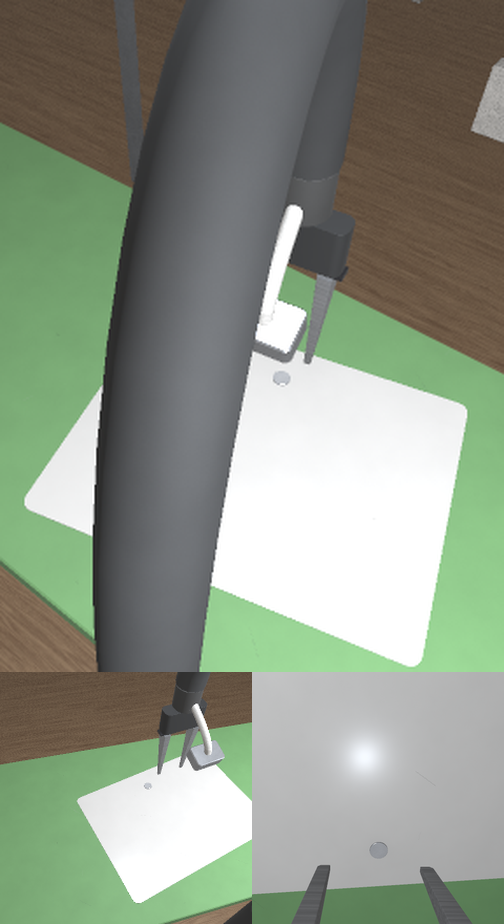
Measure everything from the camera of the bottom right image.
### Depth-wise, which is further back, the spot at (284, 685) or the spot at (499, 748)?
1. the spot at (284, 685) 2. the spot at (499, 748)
2.

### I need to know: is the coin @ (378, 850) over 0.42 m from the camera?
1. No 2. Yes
1.

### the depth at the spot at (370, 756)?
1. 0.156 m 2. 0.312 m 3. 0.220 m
3.

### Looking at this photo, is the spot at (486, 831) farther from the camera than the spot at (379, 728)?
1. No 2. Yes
2.

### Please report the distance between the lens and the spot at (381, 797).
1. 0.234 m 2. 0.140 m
1.

